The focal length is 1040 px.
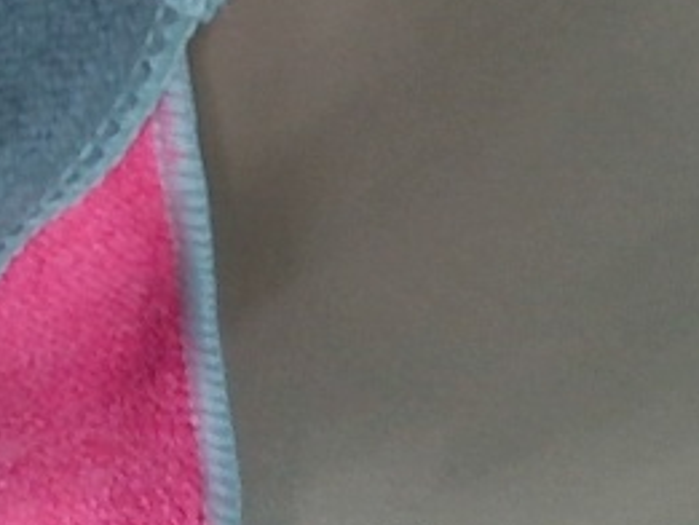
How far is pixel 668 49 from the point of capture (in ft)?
0.54

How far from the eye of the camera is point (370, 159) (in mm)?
156

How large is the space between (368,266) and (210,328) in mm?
26

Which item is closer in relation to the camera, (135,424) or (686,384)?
(135,424)

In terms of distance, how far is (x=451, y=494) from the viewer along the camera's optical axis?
0.607 ft

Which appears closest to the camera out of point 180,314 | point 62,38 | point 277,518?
point 62,38

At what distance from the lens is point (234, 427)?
16.6 centimetres

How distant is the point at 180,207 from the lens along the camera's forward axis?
0.14m

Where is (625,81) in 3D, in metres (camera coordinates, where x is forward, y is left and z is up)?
(0.165, -0.041, 0.028)

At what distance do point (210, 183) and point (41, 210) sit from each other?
0.081 feet

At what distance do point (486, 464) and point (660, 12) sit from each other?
7.9 centimetres

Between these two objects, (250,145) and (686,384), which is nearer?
(250,145)

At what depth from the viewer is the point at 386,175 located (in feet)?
0.52

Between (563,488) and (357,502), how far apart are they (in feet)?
0.12

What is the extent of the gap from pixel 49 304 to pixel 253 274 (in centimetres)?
3.1

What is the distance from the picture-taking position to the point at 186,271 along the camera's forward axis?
149 mm

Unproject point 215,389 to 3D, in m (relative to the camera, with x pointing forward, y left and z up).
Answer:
(0.157, 0.020, -0.019)

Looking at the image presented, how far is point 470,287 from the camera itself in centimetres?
17.0

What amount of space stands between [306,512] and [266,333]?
3.5 cm

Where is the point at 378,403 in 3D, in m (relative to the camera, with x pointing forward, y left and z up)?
(0.173, -0.004, -0.022)

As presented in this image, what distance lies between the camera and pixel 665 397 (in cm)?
19.3

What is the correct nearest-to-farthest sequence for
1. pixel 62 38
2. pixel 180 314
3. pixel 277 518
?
pixel 62 38, pixel 180 314, pixel 277 518
